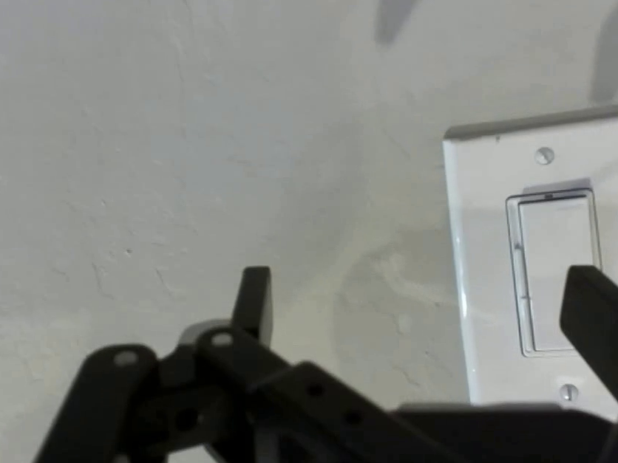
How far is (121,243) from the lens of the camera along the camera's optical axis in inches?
11.29

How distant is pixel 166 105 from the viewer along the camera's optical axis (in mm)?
280

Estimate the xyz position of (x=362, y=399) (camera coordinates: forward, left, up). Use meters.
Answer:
(0.089, -0.009, -0.028)

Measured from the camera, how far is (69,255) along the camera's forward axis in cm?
29.5

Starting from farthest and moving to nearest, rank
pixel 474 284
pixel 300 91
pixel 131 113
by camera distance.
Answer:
pixel 131 113
pixel 300 91
pixel 474 284

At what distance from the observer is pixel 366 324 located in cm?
24.9

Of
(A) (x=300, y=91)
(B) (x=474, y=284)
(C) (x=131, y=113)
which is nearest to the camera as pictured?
(B) (x=474, y=284)

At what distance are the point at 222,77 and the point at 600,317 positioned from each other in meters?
0.204

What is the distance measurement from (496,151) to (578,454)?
164mm

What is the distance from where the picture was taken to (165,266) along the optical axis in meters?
0.279

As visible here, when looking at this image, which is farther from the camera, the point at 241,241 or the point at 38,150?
the point at 38,150

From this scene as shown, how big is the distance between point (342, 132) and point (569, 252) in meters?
0.111

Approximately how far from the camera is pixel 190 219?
0.275m

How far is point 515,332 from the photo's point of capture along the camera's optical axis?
223 mm

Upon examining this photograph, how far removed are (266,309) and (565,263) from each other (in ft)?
0.464

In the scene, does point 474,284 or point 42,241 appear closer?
point 474,284

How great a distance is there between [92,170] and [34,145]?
40mm

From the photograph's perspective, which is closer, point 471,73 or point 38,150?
point 471,73

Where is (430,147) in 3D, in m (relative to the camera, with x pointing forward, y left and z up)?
(0.243, -0.055, 0.038)

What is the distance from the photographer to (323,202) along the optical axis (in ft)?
0.840

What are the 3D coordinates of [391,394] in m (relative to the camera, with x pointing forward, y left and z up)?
(0.245, -0.038, -0.074)

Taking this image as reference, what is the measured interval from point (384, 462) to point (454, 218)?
17.3 cm

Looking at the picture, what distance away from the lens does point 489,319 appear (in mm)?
227
